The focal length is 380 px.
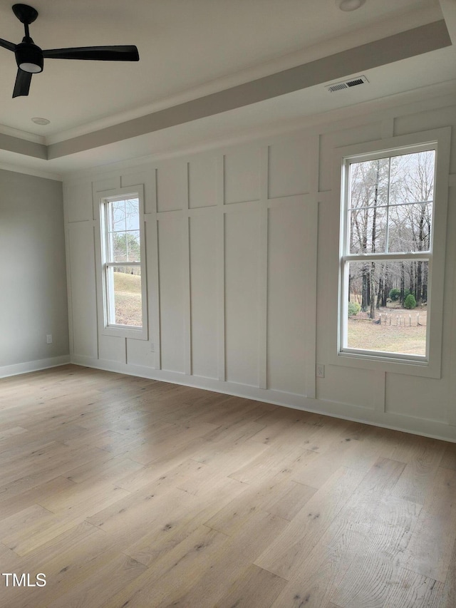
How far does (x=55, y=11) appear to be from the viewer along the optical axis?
2.36 metres

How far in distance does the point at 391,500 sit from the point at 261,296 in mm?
2146

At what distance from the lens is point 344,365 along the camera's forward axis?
3441 mm

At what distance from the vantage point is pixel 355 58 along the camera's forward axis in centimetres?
264

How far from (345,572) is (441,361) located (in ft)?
6.20

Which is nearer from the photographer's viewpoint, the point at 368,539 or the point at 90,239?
the point at 368,539

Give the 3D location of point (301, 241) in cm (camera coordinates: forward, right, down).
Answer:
(362, 69, -59)

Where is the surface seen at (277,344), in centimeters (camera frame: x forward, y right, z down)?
(384, 49, 41)

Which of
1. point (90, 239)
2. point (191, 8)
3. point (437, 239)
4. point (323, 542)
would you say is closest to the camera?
point (323, 542)

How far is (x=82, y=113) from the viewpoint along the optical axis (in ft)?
12.8

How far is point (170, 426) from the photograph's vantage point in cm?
334

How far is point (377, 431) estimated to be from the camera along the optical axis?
10.5ft

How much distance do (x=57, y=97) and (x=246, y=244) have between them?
2.22 m

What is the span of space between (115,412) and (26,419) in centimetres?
79

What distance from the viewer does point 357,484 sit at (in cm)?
241

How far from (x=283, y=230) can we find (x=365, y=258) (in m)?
0.82

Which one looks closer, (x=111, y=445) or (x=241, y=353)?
(x=111, y=445)

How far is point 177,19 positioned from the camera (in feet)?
7.98

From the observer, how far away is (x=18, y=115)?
13.0 feet

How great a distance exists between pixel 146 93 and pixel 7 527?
134 inches

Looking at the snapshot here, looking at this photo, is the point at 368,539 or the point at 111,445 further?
the point at 111,445

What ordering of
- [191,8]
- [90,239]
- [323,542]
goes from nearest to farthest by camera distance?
[323,542]
[191,8]
[90,239]

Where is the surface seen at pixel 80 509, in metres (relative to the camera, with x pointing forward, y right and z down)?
(2.16, -0.83, 1.16)
